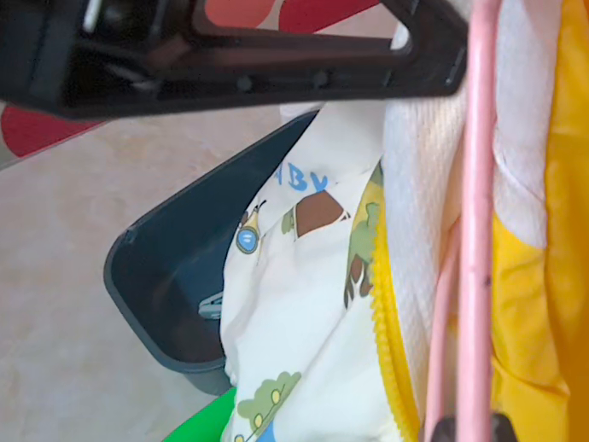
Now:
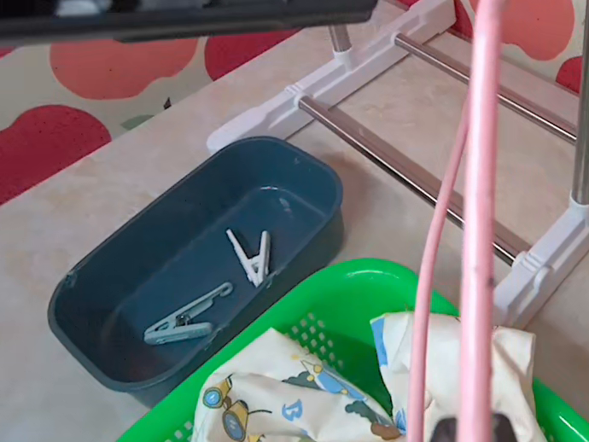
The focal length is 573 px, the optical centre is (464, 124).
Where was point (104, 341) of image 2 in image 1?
[156, 307]
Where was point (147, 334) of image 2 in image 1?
[201, 307]
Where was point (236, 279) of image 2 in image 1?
hidden
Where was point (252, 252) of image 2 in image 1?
hidden
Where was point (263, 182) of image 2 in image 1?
hidden
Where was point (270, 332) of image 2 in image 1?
hidden
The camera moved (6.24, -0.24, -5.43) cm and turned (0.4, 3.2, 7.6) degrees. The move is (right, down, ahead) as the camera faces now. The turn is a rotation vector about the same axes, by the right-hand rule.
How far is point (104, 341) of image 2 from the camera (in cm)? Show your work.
In image 1: (156, 307)
Lens distortion: small, but non-square pixels can throw off triangulation
Depth by eye: about 52.2 cm
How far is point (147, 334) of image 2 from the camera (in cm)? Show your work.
In image 1: (201, 307)
Lens distortion: small, but non-square pixels can throw off triangulation
Depth by eye: about 53.1 cm
